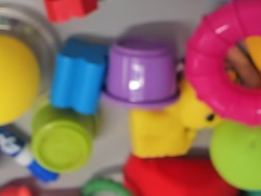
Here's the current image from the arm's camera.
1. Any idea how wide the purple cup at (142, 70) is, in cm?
About 4.7 centimeters, judging by the image.
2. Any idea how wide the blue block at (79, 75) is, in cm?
About 3.6 centimeters, judging by the image.
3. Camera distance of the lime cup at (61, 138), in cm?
About 37.7 centimeters from the camera.
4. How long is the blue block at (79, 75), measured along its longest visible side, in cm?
That's around 5.1 centimeters.
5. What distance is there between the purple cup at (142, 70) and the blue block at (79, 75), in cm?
Just about 4.6 centimeters.
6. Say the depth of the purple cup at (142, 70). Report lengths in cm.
That's 34.5 centimeters.
